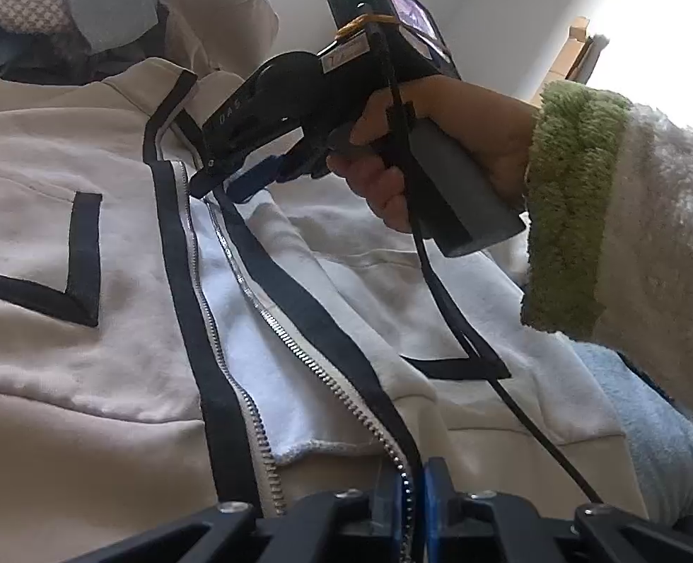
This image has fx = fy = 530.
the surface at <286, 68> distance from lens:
27.2 centimetres.
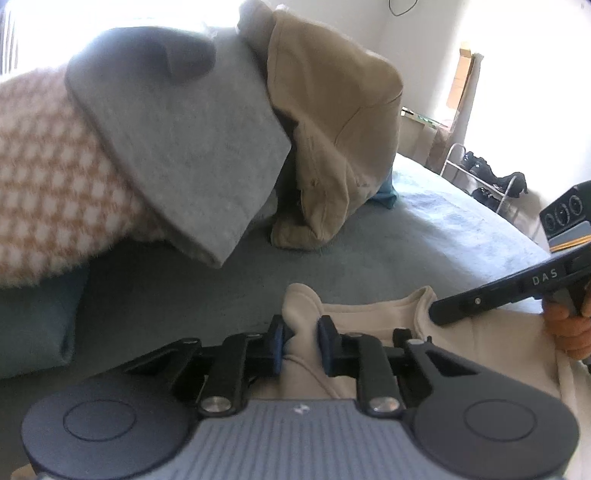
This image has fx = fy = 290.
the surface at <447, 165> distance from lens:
158.3 centimetres.
